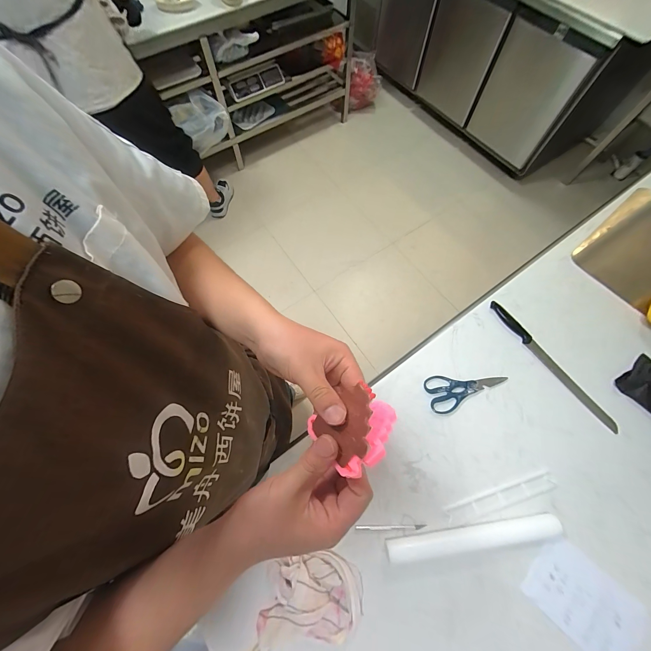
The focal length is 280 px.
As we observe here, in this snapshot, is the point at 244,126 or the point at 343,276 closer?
the point at 343,276

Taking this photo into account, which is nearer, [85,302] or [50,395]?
[50,395]

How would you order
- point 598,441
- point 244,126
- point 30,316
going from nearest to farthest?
point 30,316 < point 598,441 < point 244,126

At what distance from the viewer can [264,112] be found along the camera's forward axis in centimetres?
212.2

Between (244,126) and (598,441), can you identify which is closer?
(598,441)

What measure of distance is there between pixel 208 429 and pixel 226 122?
84.76 inches

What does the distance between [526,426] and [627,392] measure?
252mm

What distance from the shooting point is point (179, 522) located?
0.276 m

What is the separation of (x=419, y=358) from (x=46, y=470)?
623mm

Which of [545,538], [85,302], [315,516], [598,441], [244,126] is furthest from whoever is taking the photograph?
[244,126]

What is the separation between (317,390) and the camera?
0.246 meters

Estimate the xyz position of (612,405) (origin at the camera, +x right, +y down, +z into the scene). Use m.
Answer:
(0.635, 0.177, 0.615)

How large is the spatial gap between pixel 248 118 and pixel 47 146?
7.893 feet

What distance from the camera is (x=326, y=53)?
1.972 m

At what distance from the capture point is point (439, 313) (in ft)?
5.337

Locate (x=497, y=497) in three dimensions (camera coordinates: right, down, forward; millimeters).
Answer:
(345, 345, 559)

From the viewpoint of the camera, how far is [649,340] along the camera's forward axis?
66.3 centimetres

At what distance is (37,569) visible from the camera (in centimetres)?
16.5

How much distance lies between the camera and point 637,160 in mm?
1815

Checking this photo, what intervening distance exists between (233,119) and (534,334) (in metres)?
2.346

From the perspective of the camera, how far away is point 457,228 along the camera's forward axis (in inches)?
70.54

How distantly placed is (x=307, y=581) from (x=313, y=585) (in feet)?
0.036

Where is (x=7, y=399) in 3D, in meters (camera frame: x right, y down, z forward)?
(-0.158, 0.037, 0.139)
